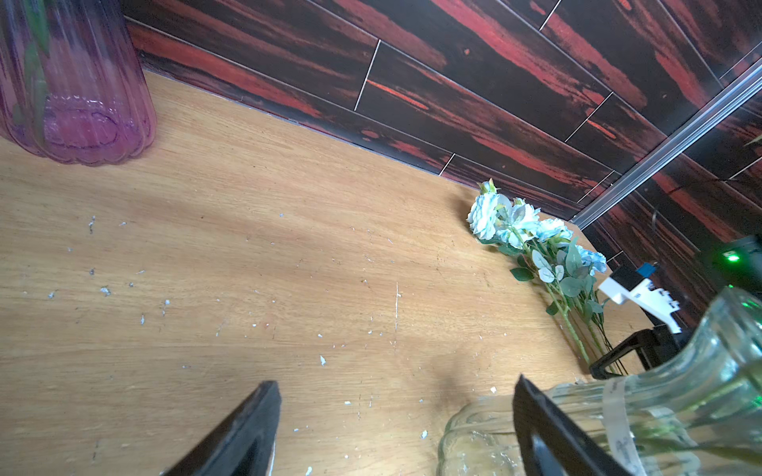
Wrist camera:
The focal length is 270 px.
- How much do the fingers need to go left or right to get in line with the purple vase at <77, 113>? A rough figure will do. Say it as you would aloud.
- left by twenty-six centimetres
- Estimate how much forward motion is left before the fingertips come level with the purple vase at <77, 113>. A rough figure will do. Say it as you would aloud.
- eighteen centimetres
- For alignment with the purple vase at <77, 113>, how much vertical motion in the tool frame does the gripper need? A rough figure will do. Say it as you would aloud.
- up by eight centimetres
